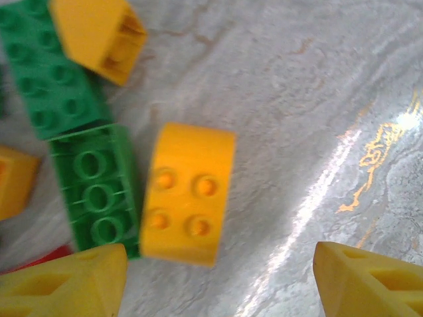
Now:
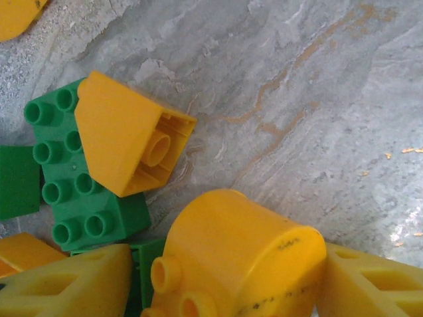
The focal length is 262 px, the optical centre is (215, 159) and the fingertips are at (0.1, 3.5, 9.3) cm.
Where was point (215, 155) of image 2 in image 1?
[163, 61]
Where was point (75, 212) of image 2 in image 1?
[49, 101]
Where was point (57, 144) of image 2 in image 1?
[27, 45]
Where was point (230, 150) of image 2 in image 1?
[174, 57]
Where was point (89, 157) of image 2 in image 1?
[70, 35]
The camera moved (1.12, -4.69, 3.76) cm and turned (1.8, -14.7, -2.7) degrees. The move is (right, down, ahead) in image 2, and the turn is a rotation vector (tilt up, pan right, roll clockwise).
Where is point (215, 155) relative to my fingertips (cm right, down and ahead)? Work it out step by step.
In image 1: (163, 61)
Lens distortion: small
Corrected for the turn = (163, 61) rotated by (-1.8, 14.7, 2.7) degrees = (235, 71)
Parallax in y = 71 - 155 = -84 px
Pixels from centre = 71 - 159 = -88 px
Depth = (focal length × move down - pixels from centre × move ahead) / parallax = (262 × (-4.69) - (-88) × 3.76) / (-84) = (-1228.78 - (-330.88)) / (-84) = -897.9 / (-84) = 10.7 cm
Right of the camera = (x - centre x) × depth / focal length = (215 - 215) × 10.7 / 262 = 0.0 cm
Down from the camera = (y - centre y) × depth / focal length = (155 - 159) × 10.7 / 262 = -0.2 cm
From the fingertips = (right, down, depth) - fingertips = (0.0, -0.2, 10.7) - (0.1, 3.5, 9.3) = (-0.1, -3.7, 1.4) cm
If I closed now, would that point be between the fingertips? no
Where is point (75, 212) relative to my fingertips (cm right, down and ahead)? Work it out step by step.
In image 1: (49, 101)
Lens distortion: small
Corrected for the turn = (49, 101) rotated by (-1.8, 14.7, 2.7) degrees = (135, 110)
Parallax in y = 110 - 212 = -102 px
Pixels from centre = 110 - 159 = -49 px
Depth = (focal length × move down - pixels from centre × move ahead) / parallax = (262 × (-4.69) - (-49) × 3.76) / (-102) = (-1228.78 - (-184.24)) / (-102) = -1044.54 / (-102) = 10.2 cm
Right of the camera = (x - centre x) × depth / focal length = (75 - 215) × 10.2 / 262 = -5.5 cm
Down from the camera = (y - centre y) × depth / focal length = (212 - 159) × 10.2 / 262 = 2.1 cm
From the fingertips = (right, down, depth) - fingertips = (-5.5, 2.1, 10.2) - (0.1, 3.5, 9.3) = (-5.6, -1.4, 0.9) cm
If I closed now, would that point be between the fingertips? no
